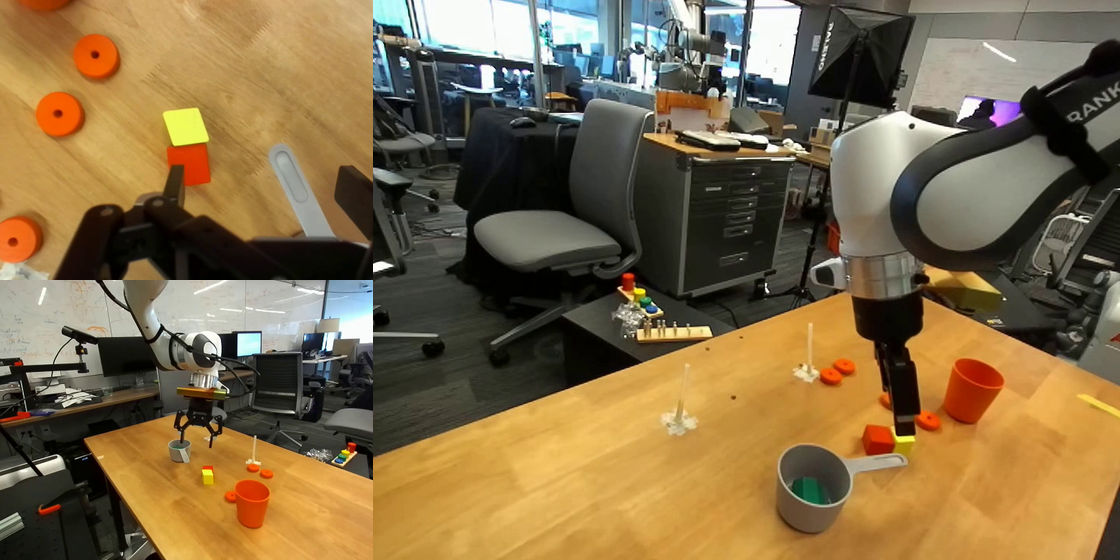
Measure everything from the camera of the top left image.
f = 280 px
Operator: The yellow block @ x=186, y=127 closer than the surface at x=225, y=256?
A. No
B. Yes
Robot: A.
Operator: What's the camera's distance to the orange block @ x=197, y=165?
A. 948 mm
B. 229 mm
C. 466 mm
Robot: B.
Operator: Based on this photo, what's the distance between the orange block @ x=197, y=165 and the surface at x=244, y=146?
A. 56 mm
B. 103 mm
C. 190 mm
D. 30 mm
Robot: A.
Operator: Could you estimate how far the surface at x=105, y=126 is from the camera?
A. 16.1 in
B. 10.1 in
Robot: B.
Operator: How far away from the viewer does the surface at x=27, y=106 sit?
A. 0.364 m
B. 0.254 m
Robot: B.
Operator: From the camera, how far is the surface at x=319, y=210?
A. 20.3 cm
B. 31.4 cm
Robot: A.
